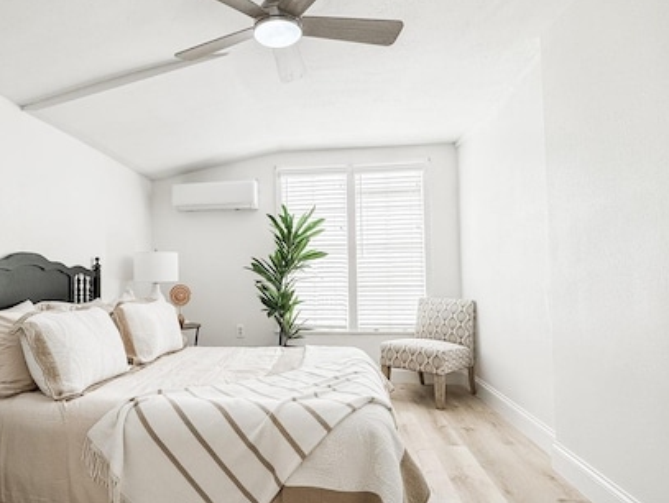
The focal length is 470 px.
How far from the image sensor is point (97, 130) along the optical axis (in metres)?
3.54

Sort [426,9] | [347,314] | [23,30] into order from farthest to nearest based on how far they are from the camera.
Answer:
[347,314]
[426,9]
[23,30]

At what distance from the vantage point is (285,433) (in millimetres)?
1821

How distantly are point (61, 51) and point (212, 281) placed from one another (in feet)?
9.99

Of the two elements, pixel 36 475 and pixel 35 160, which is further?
pixel 35 160

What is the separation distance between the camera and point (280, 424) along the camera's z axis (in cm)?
183

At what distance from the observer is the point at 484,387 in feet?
14.7

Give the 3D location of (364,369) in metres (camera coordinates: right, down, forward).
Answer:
(0.14, 0.64, 2.61)

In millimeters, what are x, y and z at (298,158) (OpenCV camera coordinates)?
(-426, -1010, 5212)

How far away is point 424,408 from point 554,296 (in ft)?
5.46

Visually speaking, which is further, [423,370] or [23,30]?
[423,370]

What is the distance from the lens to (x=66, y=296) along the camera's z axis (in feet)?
10.8

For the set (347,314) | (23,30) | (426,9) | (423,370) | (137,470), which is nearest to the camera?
(137,470)

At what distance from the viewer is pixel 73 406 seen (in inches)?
74.1

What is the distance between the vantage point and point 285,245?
482cm

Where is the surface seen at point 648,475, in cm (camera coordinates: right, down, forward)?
(127, 93, 214)

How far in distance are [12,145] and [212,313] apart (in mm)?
2729

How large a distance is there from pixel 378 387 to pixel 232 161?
11.7ft

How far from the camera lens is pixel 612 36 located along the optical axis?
238 cm

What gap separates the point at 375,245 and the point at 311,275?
2.47 feet

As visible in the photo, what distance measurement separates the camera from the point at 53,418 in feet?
6.05

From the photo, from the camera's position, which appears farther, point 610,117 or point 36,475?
point 610,117

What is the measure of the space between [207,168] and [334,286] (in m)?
1.92
